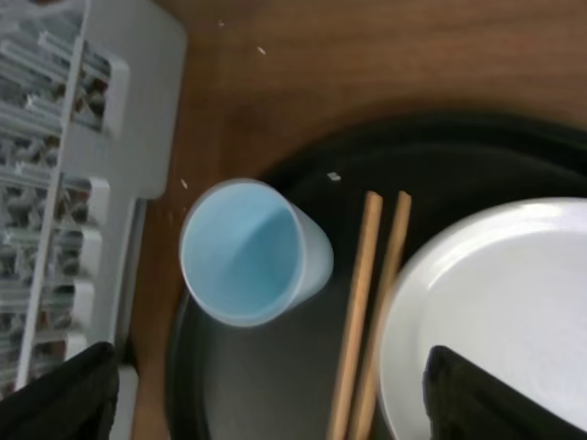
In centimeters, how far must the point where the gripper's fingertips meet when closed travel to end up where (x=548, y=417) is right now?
5.5

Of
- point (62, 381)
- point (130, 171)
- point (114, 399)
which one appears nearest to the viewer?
point (62, 381)

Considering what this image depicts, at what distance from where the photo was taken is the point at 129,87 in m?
0.31

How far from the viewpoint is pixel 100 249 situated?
297 millimetres

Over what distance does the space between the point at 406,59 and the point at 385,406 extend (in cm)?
23.1

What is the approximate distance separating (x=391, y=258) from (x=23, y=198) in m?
0.39

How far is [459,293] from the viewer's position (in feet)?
0.81

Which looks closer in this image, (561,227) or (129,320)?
(561,227)

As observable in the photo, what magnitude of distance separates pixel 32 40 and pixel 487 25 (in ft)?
1.37

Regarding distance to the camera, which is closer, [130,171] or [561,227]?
[561,227]

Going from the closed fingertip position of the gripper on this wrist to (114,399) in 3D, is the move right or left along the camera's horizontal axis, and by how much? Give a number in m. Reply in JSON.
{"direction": "left", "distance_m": 0.037}

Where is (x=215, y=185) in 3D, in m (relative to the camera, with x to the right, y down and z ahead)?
(-0.066, -0.030, 0.334)

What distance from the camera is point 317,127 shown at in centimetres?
30.5

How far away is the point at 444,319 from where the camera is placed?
0.816 ft

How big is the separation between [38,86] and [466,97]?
1.348 feet

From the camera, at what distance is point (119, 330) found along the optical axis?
33.2 cm

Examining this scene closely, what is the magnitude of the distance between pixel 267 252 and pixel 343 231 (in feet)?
0.18

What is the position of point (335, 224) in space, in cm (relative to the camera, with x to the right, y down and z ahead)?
(3.0, 0.3, 28.5)

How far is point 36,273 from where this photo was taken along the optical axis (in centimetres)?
25.9

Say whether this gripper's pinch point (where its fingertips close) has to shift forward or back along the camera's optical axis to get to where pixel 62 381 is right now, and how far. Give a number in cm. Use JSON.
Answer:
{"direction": "back", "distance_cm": 2.5}

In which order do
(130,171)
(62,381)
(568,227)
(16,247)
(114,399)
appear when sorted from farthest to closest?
(16,247), (130,171), (568,227), (114,399), (62,381)

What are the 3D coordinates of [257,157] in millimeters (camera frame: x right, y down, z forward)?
(-30, -51, 322)

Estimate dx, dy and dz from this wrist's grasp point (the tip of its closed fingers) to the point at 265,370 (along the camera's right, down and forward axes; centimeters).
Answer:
(-1.5, 7.7, 19.7)

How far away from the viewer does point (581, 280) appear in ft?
0.74

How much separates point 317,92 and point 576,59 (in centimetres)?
16.3

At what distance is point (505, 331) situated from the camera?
0.774 feet

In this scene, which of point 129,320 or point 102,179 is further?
point 129,320
